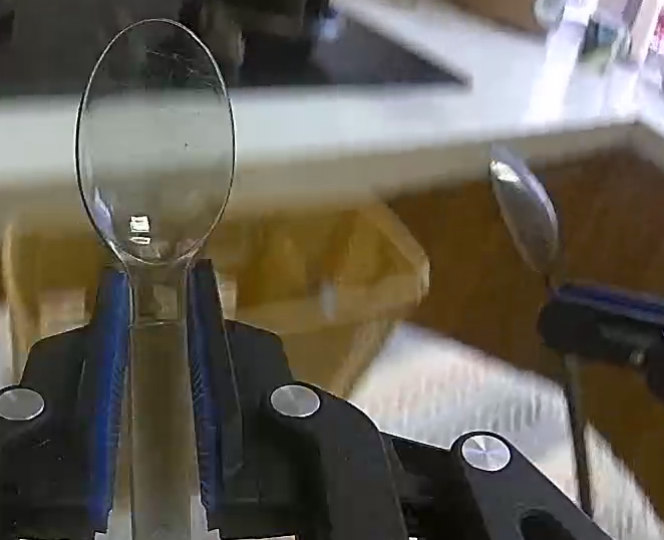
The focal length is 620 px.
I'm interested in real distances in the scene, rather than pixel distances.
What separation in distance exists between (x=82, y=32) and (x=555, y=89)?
64.5 cm

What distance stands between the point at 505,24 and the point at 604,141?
1.301 feet

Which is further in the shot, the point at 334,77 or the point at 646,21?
the point at 646,21

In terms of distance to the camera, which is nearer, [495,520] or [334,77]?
[495,520]

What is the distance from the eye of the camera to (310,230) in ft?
1.07

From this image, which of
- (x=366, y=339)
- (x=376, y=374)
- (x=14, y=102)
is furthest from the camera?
(x=376, y=374)

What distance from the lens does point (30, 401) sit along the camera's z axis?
0.07 m

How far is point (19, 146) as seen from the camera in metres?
0.33

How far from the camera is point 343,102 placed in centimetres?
53.9

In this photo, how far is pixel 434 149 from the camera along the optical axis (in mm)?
548

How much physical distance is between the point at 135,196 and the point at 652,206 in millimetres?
998

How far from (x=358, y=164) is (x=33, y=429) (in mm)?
434

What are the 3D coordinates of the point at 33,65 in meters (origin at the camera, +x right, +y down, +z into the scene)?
(-0.228, -0.155, 0.417)

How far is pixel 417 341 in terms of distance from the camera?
482mm

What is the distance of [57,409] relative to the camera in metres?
0.08

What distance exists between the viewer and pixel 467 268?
0.82 metres

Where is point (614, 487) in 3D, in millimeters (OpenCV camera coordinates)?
(226, 174, 425)
